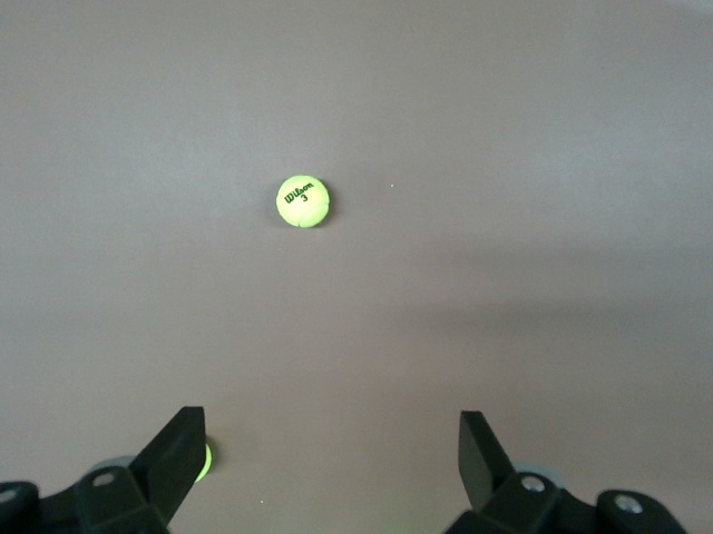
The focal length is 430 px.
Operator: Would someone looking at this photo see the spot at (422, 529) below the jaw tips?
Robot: Yes.
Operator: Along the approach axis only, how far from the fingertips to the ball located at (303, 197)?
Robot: Approx. 15.5 in.
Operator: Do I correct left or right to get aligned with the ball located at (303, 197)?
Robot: The answer is left.
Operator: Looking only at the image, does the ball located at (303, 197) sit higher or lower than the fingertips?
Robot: The ball located at (303, 197) is higher in the image.
